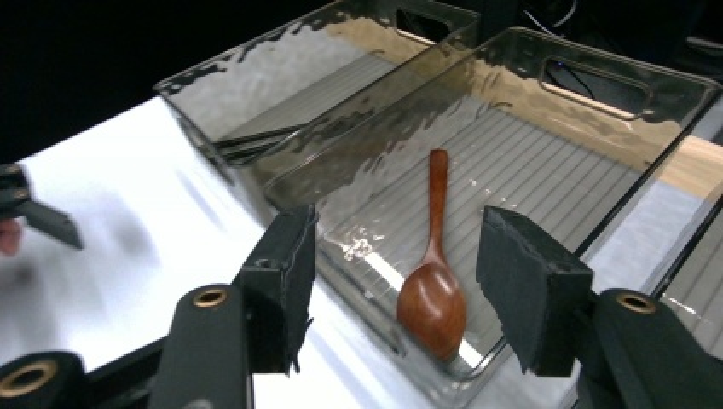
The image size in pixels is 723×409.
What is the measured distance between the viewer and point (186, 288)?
0.900 feet

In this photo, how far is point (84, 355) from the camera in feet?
0.825

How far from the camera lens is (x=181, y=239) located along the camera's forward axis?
30.6cm

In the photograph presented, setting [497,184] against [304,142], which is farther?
[497,184]

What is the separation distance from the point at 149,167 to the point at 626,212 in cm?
41.3

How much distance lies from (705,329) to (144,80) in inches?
30.47

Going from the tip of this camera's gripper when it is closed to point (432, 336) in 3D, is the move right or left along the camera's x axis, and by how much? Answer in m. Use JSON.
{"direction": "right", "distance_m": 0.032}

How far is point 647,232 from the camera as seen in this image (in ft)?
0.831

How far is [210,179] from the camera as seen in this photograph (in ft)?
1.141

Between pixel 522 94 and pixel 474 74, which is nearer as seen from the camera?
pixel 474 74

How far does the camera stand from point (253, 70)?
37.5 centimetres

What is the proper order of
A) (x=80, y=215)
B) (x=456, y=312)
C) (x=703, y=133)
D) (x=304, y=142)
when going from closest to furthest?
1. (x=456, y=312)
2. (x=304, y=142)
3. (x=703, y=133)
4. (x=80, y=215)

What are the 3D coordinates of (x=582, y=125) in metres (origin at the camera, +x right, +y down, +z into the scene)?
(0.188, -0.067, 0.313)

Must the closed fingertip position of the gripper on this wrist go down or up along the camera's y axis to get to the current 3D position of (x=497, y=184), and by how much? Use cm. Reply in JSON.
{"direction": "up", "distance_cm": 2.2}

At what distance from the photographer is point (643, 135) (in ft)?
0.924

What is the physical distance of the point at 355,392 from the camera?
0.699 ft

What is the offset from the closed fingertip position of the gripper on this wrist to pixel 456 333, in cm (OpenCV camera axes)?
(4.6, 6.7, 10.0)

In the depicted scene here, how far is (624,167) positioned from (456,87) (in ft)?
0.486

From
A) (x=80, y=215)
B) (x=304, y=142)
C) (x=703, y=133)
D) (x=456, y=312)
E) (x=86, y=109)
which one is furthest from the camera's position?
(x=86, y=109)

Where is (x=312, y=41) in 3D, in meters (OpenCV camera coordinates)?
(-0.053, -0.178, 0.404)

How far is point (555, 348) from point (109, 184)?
41.1 centimetres

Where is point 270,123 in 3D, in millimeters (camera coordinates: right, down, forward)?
(-96, -86, 393)

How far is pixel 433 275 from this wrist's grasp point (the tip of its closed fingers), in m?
0.132

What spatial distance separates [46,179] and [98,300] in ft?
0.622

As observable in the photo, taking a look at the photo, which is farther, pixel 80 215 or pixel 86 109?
pixel 86 109

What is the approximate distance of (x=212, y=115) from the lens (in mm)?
369

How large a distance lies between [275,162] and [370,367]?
146 millimetres
